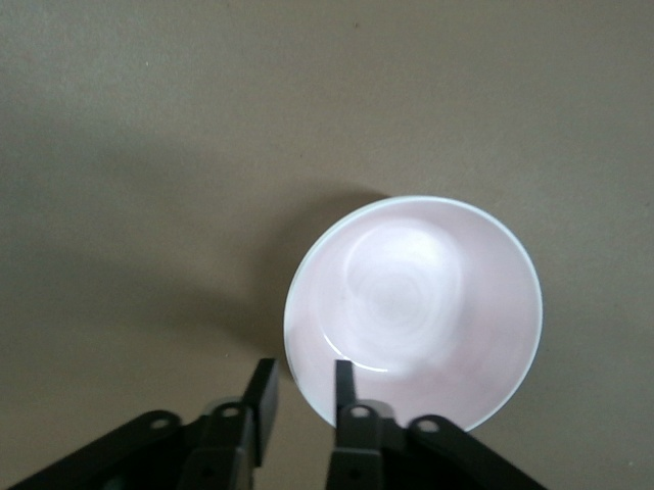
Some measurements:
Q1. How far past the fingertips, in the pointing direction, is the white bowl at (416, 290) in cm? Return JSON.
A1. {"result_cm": 4.8}

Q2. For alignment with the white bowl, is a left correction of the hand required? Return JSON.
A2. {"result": false}

